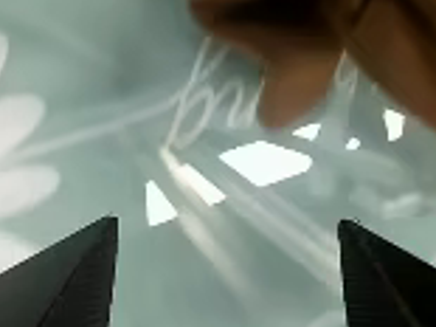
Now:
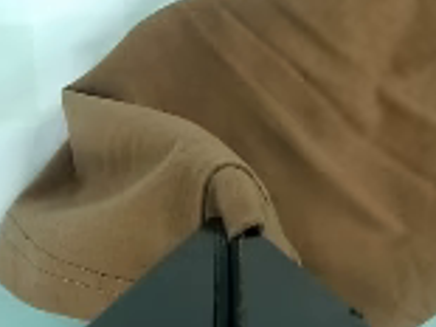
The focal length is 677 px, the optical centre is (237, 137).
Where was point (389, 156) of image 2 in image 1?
out of view
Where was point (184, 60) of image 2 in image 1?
out of view
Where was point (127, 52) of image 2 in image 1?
out of view
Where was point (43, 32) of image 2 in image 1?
out of view
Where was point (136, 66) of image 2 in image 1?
out of view
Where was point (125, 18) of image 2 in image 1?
out of view
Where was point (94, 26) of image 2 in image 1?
out of view
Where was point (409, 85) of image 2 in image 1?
out of view
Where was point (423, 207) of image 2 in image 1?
out of view
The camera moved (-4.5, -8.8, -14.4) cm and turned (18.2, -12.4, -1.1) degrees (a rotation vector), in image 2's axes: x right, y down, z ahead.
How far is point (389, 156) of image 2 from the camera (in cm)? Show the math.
Match in image 1: out of view, so can't triangulate
Depth by eye ≈ 31.9 cm
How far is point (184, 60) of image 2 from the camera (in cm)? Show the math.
Match in image 1: out of view, so can't triangulate
Depth by eye ≈ 28.7 cm
